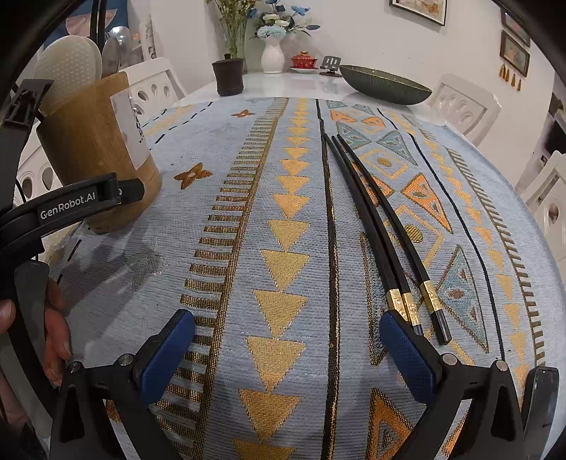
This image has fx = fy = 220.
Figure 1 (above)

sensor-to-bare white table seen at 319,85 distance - 0.506 m.
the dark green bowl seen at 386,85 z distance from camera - 0.356 m.
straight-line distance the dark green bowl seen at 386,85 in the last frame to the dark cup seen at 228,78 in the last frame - 0.376 m.
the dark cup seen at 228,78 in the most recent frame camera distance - 0.397 m.
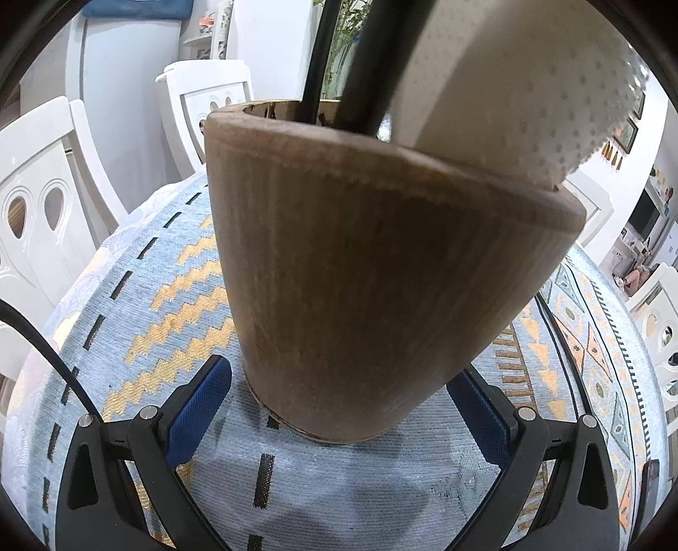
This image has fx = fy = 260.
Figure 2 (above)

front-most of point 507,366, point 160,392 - Point 160,392.
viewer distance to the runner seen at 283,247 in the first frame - 0.139 m.
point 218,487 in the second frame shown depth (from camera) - 0.080 m.
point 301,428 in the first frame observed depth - 0.077 m.
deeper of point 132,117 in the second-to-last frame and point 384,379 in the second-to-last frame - Point 132,117 in the second-to-last frame.
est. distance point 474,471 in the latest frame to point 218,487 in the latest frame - 0.129 m.
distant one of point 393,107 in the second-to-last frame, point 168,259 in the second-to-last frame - Point 393,107 in the second-to-last frame.
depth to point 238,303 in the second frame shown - 0.072 m.
